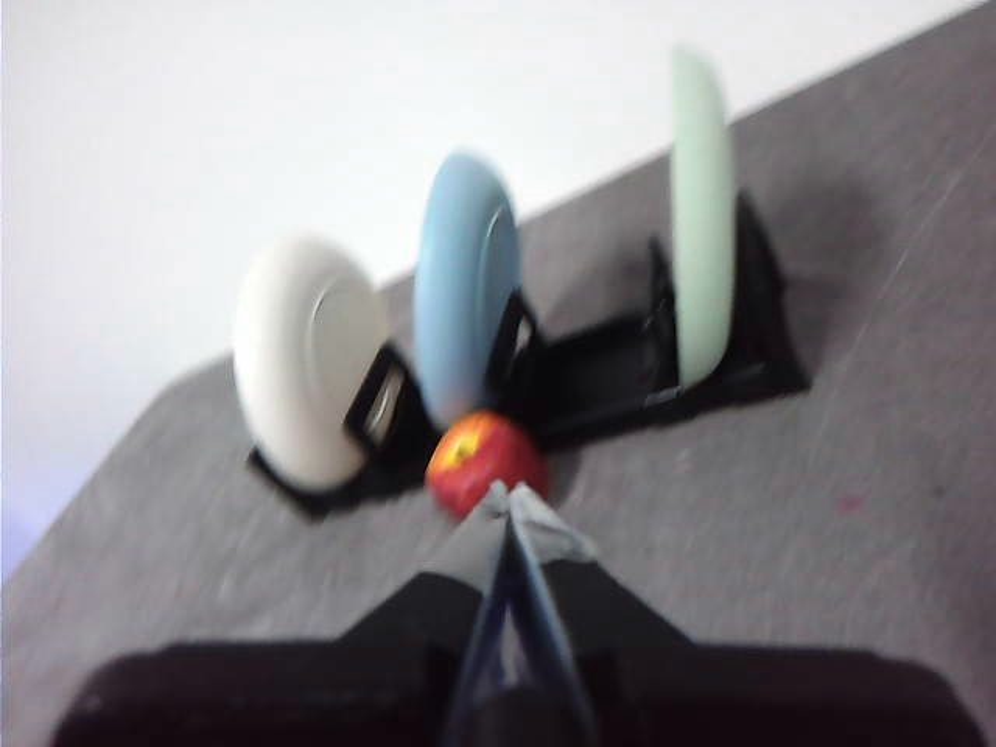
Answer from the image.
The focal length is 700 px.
Is the apple within a radius of 54 centimetres around the gripper fingertips?
Answer:
Yes.
